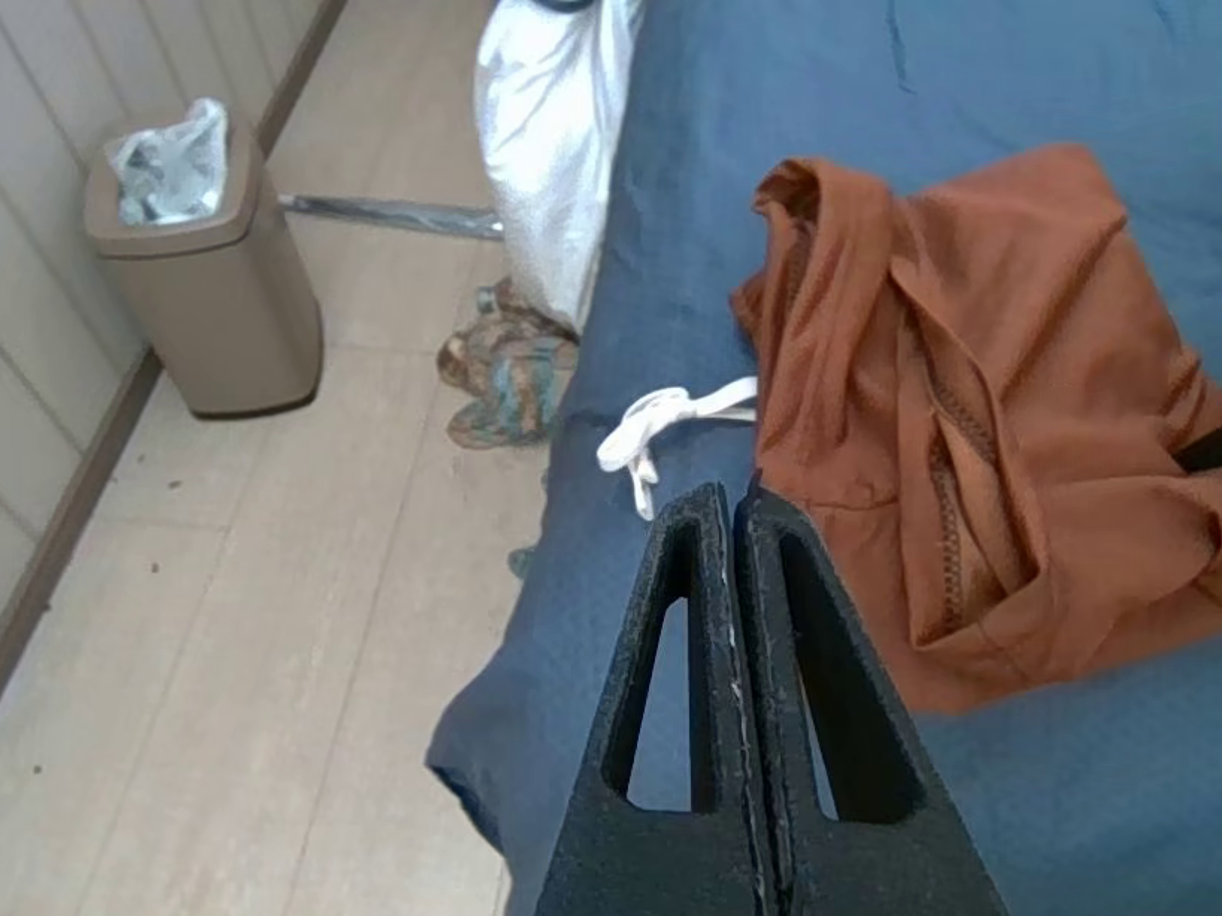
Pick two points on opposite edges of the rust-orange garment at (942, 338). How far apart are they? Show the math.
Real span ≈ 27.2 cm
Endpoints: (826, 161), (1150, 653)
Span in pixels = √((1150 − 826)² + (653 − 161)²) = 589 px
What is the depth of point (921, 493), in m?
0.390
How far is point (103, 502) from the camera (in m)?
1.205
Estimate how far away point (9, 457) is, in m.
1.068
